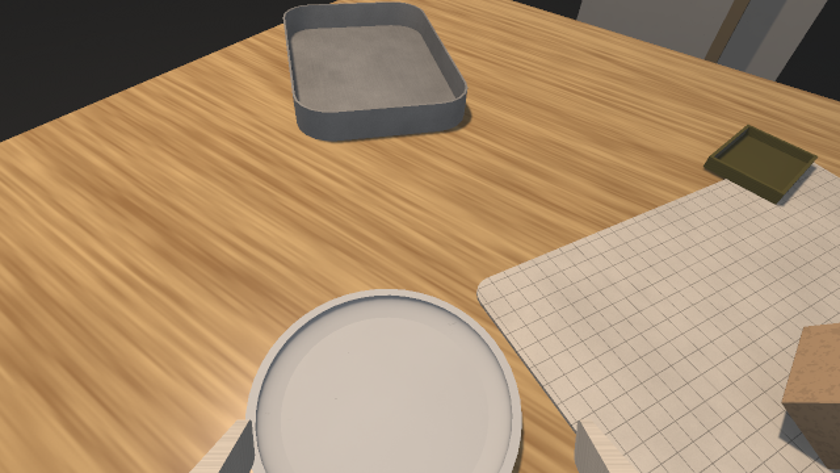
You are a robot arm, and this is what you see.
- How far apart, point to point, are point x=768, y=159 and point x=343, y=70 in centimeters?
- Roughly 39 cm
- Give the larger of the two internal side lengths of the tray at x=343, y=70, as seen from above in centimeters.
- Roughly 21 cm
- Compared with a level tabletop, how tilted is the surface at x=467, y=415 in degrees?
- Roughly 0 deg
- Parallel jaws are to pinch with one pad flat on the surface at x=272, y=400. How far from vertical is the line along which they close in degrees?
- Roughly 23 deg
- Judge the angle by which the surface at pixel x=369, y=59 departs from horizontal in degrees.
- Roughly 0 deg
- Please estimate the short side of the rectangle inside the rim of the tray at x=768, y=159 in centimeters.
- Roughly 5 cm
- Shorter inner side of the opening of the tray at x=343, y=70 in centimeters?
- Roughly 15 cm
